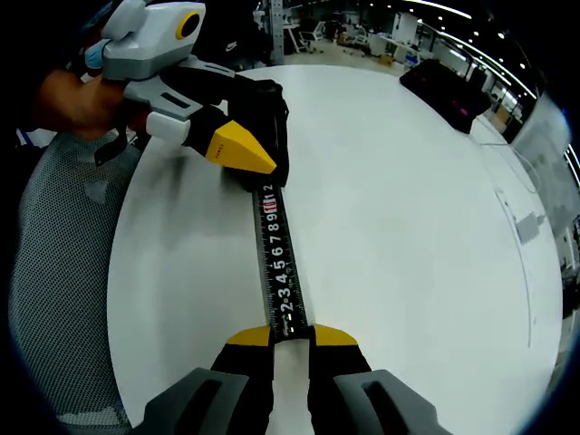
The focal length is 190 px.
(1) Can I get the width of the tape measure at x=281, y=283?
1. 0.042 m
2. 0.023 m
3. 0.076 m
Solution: 2.
